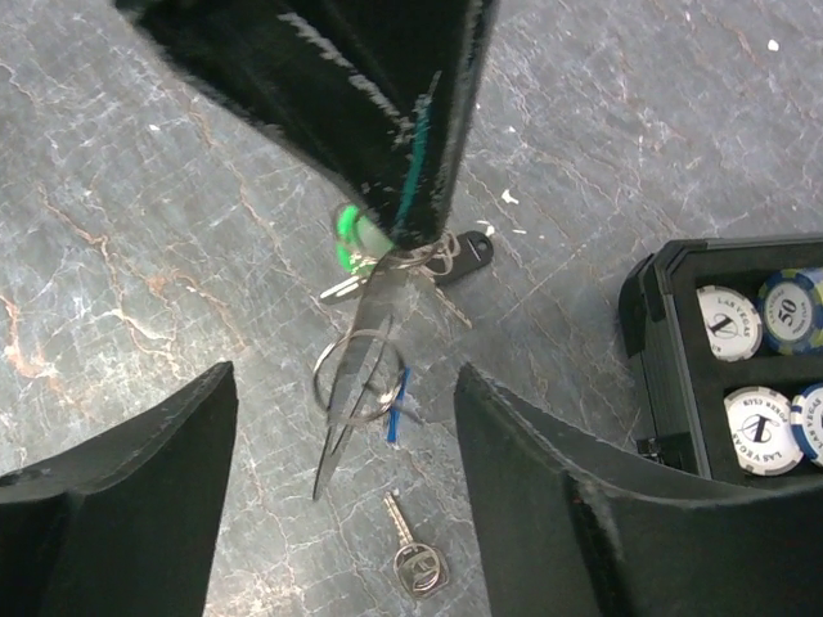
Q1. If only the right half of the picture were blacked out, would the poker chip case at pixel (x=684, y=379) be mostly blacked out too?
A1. Yes.

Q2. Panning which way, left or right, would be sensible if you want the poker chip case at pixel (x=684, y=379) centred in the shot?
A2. Right.

